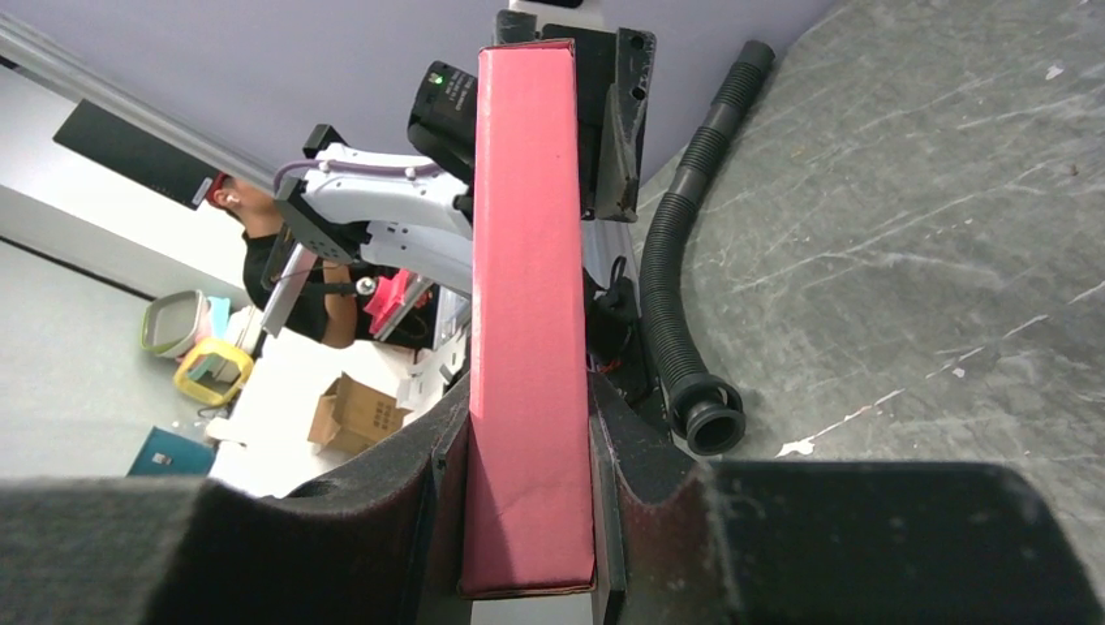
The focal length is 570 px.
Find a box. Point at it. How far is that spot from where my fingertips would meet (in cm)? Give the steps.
Where the fingertips would meet: at (540, 381), depth ≈ 14.9 cm
Box: at (358, 417), depth ≈ 274.8 cm
Forward = object depth − fingertip depth = 274.8 − 14.9 = 259.9 cm
Right of the fingertips ≈ -98.7 cm
Down from the fingertips ≈ 50.5 cm
Total distance = √(forward² + right² + down²) = √(259.9² + (-98.7)² + 50.5²) = 282.6 cm
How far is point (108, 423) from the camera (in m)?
2.63
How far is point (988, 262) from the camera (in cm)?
41.6
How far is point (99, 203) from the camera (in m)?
2.71
